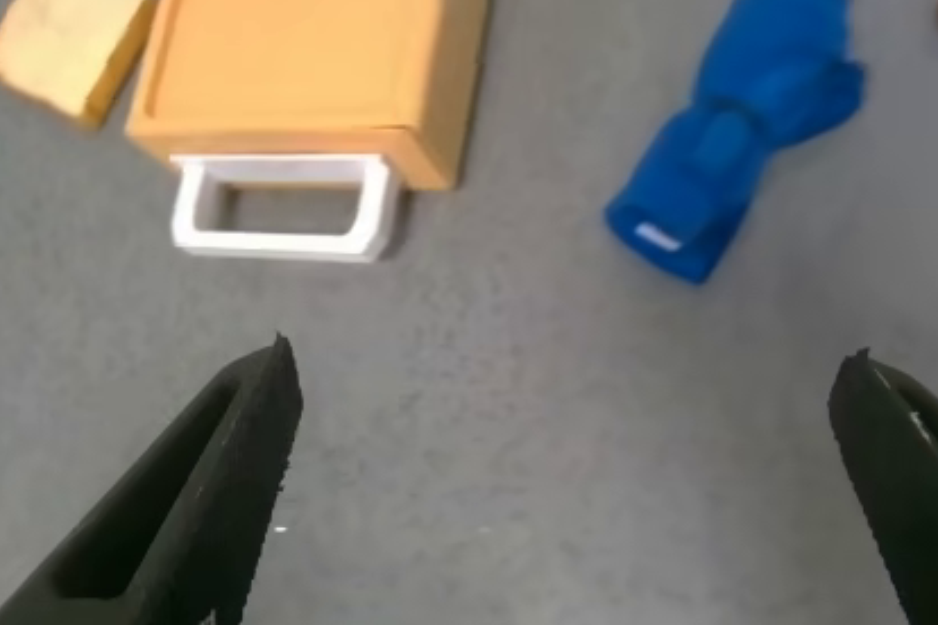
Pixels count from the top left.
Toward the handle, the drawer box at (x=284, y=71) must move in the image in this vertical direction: down.
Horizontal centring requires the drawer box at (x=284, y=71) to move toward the right.
